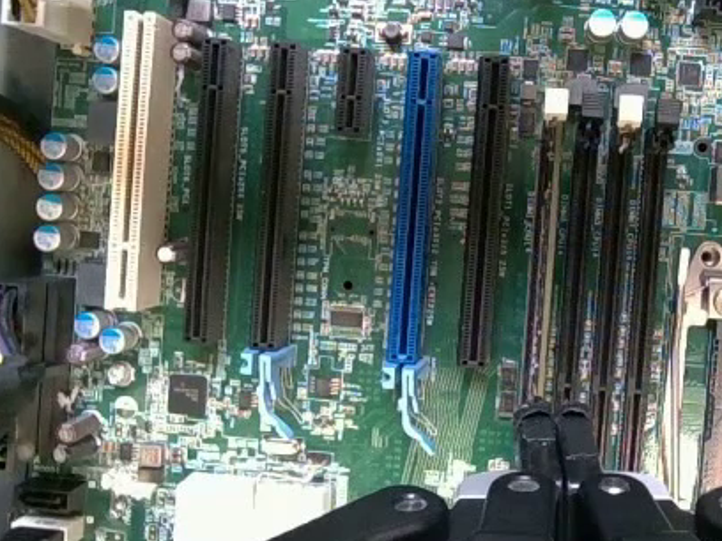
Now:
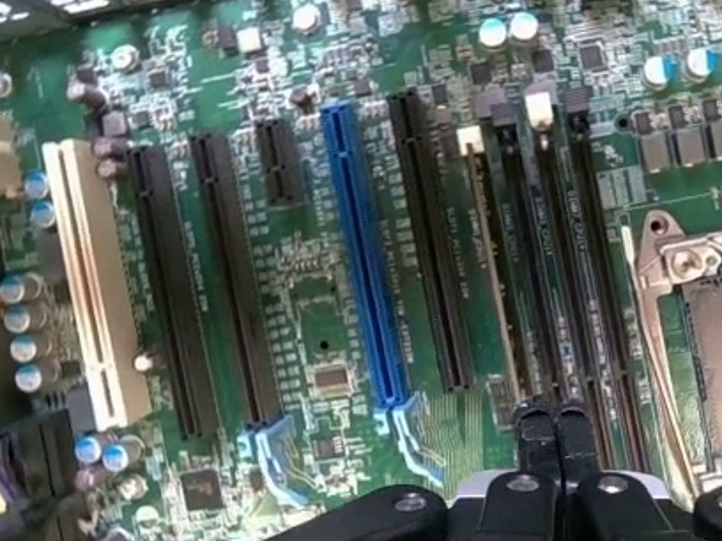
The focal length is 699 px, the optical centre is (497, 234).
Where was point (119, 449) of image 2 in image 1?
[117, 333]
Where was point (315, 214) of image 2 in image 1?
[375, 154]
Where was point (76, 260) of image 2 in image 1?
[128, 135]
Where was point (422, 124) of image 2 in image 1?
[506, 94]
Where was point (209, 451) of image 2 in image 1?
[205, 359]
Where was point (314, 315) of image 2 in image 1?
[346, 253]
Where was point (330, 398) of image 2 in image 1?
[339, 339]
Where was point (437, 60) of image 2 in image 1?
[537, 35]
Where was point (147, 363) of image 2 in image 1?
[170, 255]
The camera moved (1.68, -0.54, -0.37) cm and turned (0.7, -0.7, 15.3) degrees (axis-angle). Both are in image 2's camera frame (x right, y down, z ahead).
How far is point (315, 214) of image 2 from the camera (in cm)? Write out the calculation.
Match in image 1: (375, 154)
Lens distortion: small
Corrected for the turn = (375, 154) rotated by (-0.7, 0.7, -15.3) degrees = (368, 196)
Parallax in x = 368 - 315 = 53 px
Pixels from centre = 368 - 497 = -129 px
Depth = (focal length × move right - pixels from centre × move ahead) / parallax = (699 × 1.68 - (-129) × (-0.37)) / 53 = (1174.32 - 47.73) / 53 = 1126.59 / 53 = 21.3 cm
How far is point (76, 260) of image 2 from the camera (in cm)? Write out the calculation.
Match in image 1: (128, 135)
Lens distortion: small
Corrected for the turn = (128, 135) rotated by (-0.7, 0.7, -15.3) degrees = (127, 243)
Parallax in x = 127 - 76 = 51 px
Pixels from centre = 127 - 497 = -370 px
Depth = (focal length × move right - pixels from centre × move ahead) / parallax = (699 × 1.68 - (-370) × (-0.37)) / 51 = (1174.32 - 136.9) / 51 = 1037.42 / 51 = 20.3 cm
